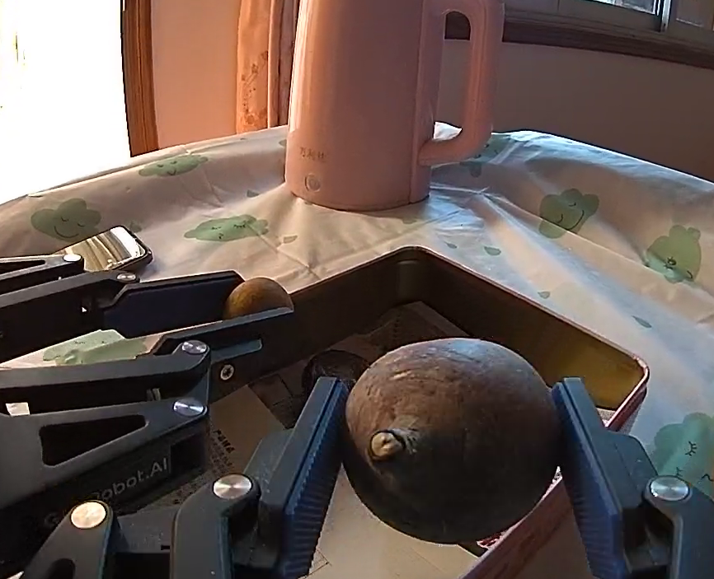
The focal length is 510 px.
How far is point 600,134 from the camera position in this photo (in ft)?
4.635

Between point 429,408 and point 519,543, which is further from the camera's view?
point 519,543

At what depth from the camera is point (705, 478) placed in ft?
0.585

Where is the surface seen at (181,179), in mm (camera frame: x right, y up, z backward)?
(-165, 98, -441)

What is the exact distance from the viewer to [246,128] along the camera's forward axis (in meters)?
0.998

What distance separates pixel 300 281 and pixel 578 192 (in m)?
0.236

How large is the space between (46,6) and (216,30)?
405 millimetres

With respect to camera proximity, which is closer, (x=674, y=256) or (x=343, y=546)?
(x=343, y=546)

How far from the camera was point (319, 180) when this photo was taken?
0.428 metres

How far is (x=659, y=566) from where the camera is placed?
58 mm

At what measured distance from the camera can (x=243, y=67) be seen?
943 millimetres

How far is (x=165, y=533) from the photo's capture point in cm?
7.7

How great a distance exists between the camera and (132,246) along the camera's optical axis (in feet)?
1.182

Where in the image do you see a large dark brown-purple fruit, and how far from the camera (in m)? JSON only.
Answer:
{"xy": [453, 460], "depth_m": 0.089}

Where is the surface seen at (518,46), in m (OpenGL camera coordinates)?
(0.408, 0.643, -1.174)

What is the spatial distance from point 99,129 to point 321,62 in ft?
2.772

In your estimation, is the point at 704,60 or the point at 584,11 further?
the point at 704,60

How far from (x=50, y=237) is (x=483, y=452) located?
1.318ft
